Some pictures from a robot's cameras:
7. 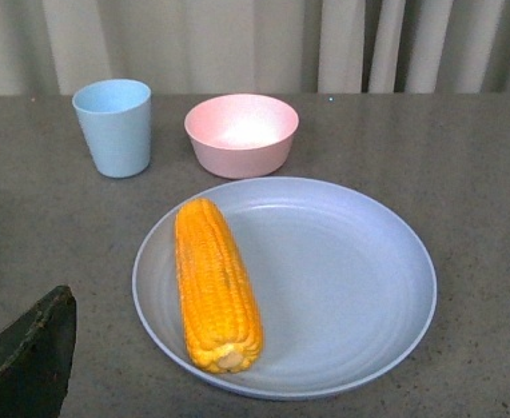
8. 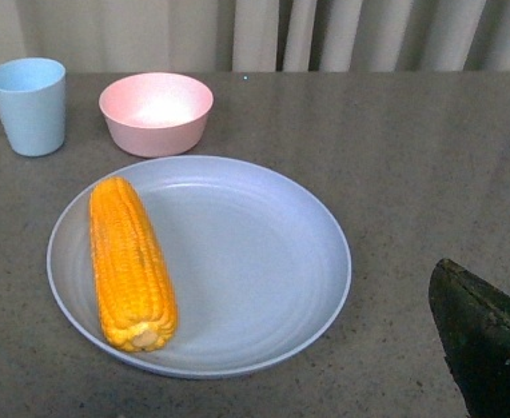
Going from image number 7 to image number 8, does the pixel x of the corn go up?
no
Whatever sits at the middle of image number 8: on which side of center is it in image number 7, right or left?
right
